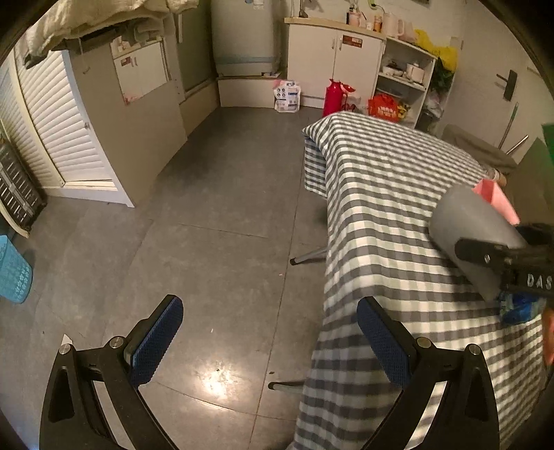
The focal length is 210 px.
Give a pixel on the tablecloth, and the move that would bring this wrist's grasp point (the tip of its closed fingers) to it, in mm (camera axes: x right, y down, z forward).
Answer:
[391,194], offset (141, -84, 83)

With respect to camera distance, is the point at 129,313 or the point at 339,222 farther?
the point at 129,313

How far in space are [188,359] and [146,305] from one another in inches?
9.54

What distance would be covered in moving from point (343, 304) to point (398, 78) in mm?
1952

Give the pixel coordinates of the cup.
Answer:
[474,225]

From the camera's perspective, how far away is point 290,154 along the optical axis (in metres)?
1.110

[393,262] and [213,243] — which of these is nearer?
[393,262]

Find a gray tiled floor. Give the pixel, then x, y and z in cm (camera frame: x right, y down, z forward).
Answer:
(215,215), at (-22.2, -9.0, 85.6)

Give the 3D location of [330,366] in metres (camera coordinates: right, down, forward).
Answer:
(0.050, 0.106, 0.146)

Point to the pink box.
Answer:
(495, 197)

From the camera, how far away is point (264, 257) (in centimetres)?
75.2

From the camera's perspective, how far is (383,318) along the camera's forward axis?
0.274 feet

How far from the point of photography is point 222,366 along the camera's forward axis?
0.547 metres

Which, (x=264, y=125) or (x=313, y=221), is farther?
(x=264, y=125)

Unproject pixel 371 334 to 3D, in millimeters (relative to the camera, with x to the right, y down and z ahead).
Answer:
(50, 48, 88)

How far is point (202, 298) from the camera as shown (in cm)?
66.2

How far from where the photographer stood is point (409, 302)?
0.471ft

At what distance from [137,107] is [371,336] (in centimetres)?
111.4

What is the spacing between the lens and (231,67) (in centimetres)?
125.1

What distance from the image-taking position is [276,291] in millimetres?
683

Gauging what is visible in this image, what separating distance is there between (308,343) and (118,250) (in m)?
0.828

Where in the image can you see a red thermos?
(331, 99)
